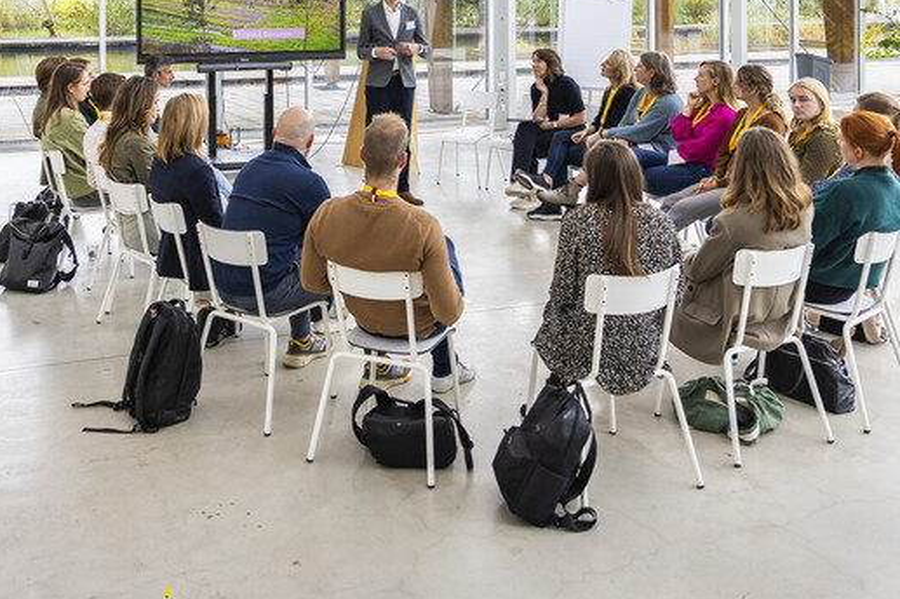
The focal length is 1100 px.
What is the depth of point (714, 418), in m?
4.113
